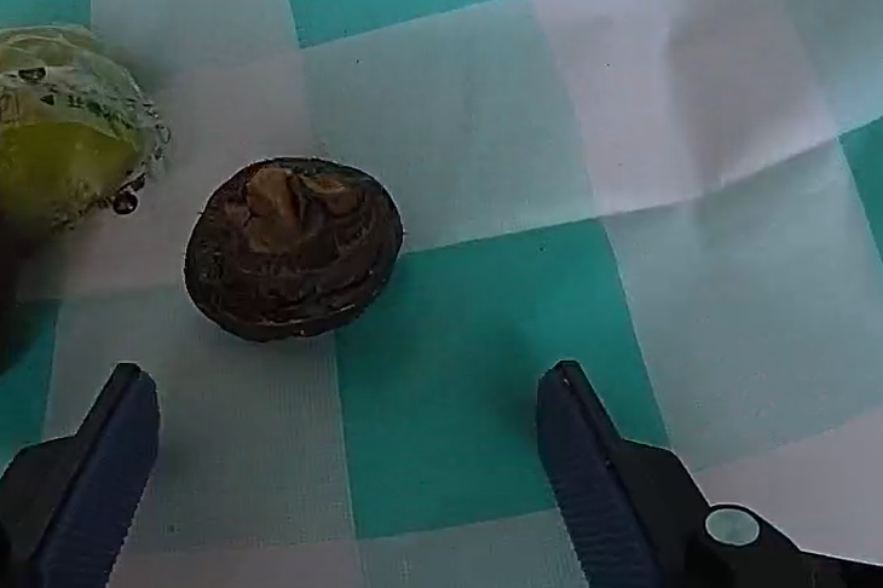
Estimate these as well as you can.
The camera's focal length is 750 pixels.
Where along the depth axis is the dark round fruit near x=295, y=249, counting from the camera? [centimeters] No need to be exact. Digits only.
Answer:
13
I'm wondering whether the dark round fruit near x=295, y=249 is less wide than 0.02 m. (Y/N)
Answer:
N.
